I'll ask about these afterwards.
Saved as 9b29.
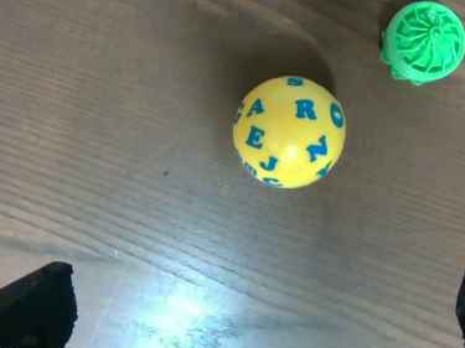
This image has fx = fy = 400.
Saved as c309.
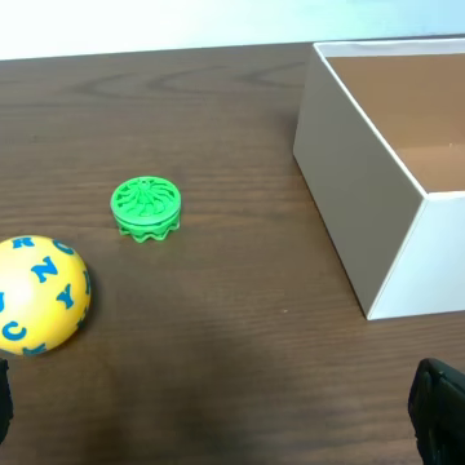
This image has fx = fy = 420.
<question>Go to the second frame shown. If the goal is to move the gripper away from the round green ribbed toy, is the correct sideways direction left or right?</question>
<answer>right</answer>
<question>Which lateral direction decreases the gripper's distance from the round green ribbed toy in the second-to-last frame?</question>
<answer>right</answer>
